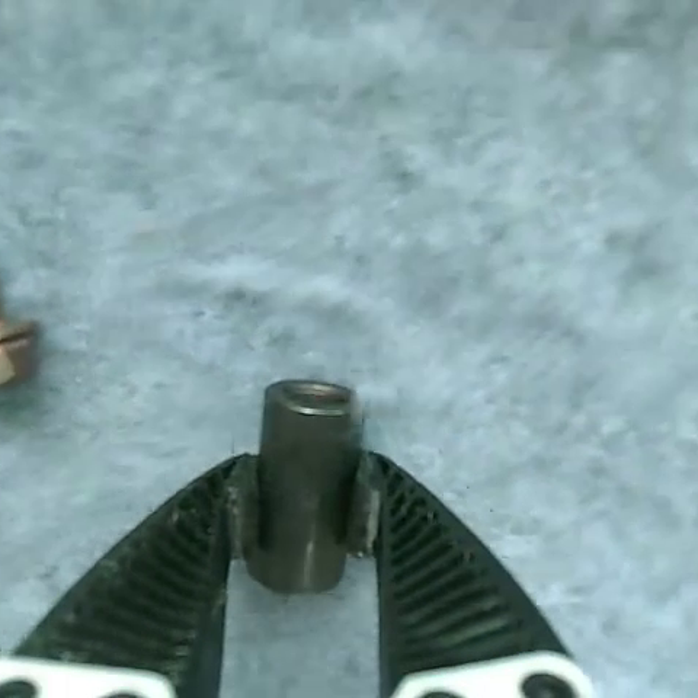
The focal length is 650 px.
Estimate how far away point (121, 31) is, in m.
0.107
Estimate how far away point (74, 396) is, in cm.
12.5
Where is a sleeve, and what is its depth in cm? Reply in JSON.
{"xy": [309, 438], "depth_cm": 10.7}
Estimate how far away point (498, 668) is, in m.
0.074
